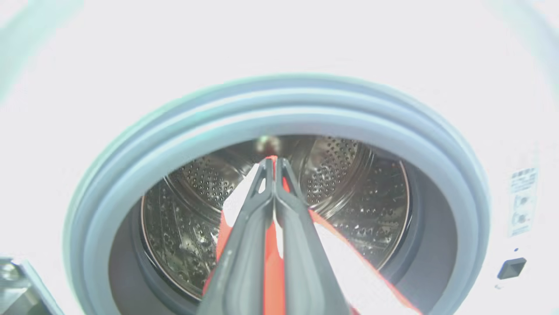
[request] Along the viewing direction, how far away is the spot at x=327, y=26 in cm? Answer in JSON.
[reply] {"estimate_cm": 10.6}
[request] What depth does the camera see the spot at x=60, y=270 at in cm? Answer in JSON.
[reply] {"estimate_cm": 16.1}
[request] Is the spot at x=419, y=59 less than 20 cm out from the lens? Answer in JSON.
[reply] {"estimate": true}
